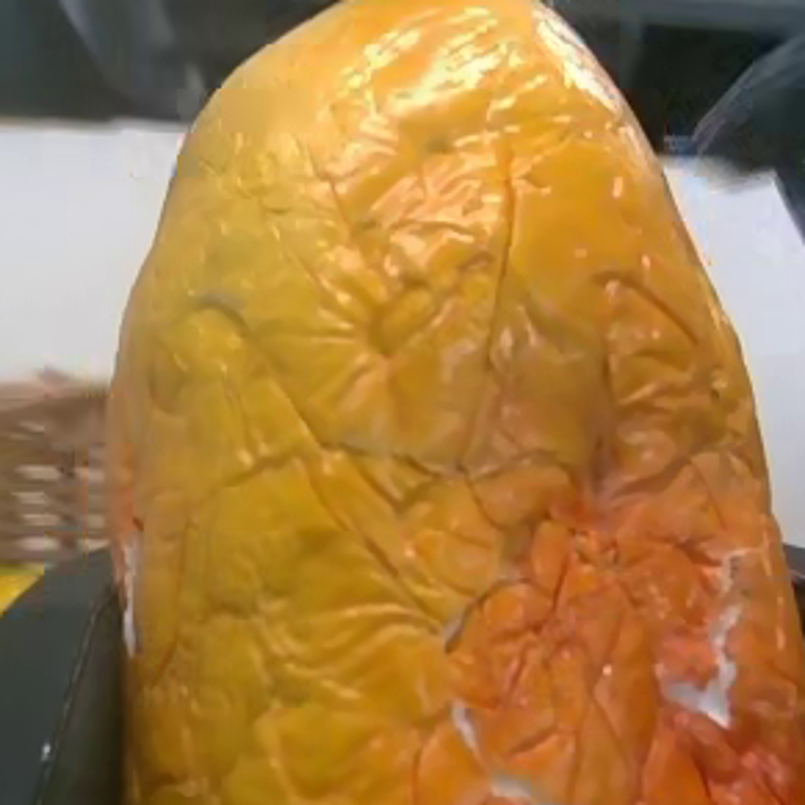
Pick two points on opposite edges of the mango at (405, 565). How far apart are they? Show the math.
Actual span ≈ 4.7 cm
Endpoints: (118, 570), (784, 560)
Span in the image = √((784 − 118)² + (570 − 560)²) = 666 px
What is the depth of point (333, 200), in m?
0.077
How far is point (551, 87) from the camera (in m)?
0.082
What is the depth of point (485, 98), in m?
0.081
